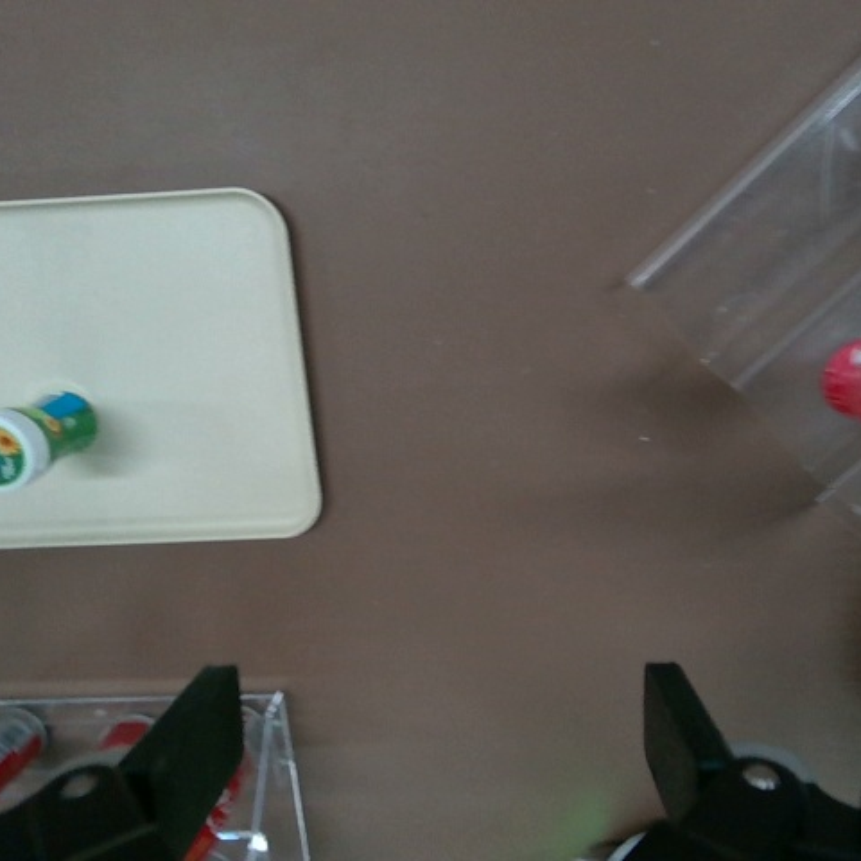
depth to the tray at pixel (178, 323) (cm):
51.6
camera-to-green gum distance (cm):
45.8
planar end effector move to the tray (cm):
left: 22.5, up: 8.7
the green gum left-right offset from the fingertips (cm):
left: 30.8
